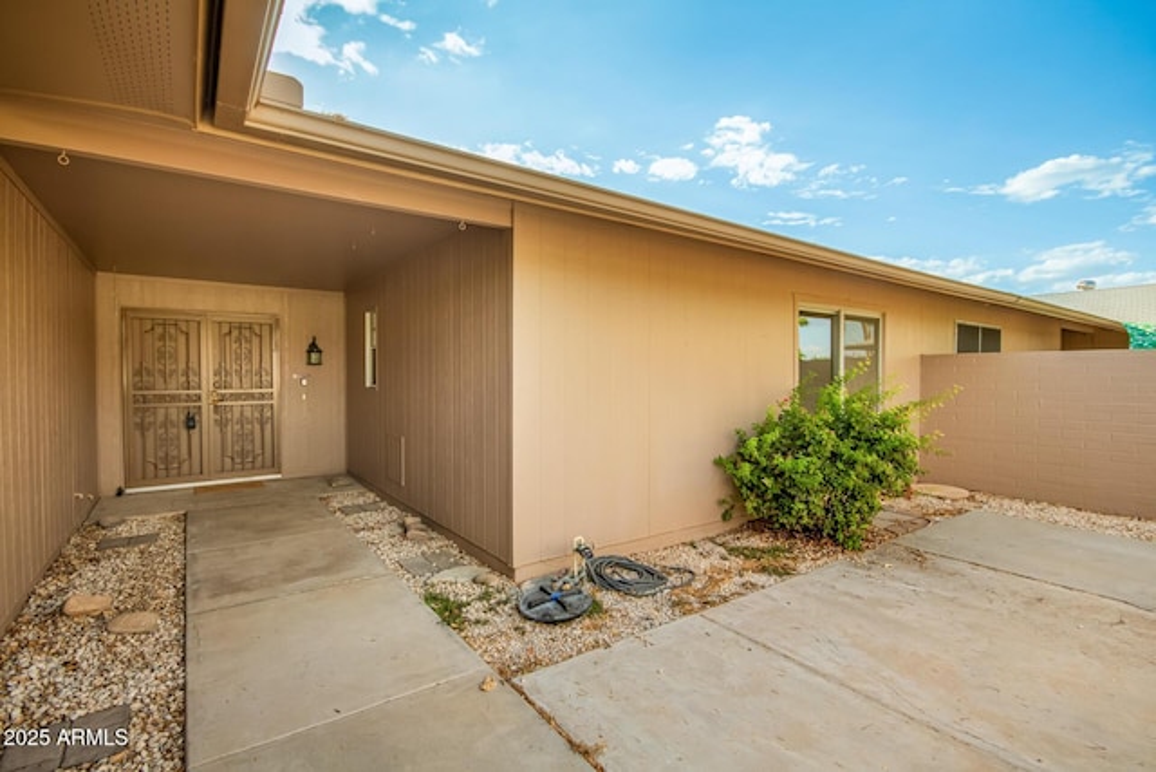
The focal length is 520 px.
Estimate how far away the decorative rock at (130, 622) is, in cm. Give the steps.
Edge pixels: (107, 624), (159, 621)
Real size: about 27.6 cm
Size in the image = sqrt((159 - 107)^2 + (624 - 621)^2) = 52 px
Distance = focal length * real size / size in the image = 520 * 27.6 / 52 = 276.0 cm
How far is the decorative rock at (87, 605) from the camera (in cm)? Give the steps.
Edge pixels: (62, 605), (111, 605)
Real size: about 27.2 cm
Size in the image = 111 - 62 = 49 px
Distance = focal length * real size / size in the image = 520 * 27.2 / 49 = 288.7 cm
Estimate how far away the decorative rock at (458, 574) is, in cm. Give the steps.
Edge pixels: (434, 574), (484, 574)
Real size: about 33.7 cm
Size in the image = 484 - 434 = 50 px
Distance = focal length * real size / size in the image = 520 * 33.7 / 50 = 350.5 cm
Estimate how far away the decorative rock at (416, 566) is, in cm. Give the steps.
Edge pixels: (402, 568), (431, 564)
Real size: about 21.0 cm
Size in the image = sqrt((431 - 402)^2 + (568 - 564)^2) = 29 px
Distance = focal length * real size / size in the image = 520 * 21.0 / 29 = 376.6 cm
